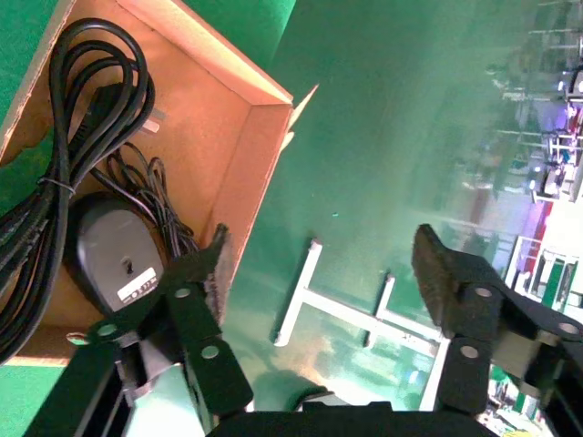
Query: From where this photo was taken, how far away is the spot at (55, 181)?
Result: 0.23 m.
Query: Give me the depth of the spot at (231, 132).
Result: 0.37 m.
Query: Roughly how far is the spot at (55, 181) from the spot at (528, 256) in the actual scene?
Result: 5.57 m.
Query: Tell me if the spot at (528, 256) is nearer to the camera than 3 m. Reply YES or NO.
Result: NO.
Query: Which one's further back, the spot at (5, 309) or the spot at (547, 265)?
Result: The spot at (547, 265).
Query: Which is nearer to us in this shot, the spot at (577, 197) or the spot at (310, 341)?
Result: The spot at (310, 341).
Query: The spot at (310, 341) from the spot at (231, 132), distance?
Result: 1.90 m.
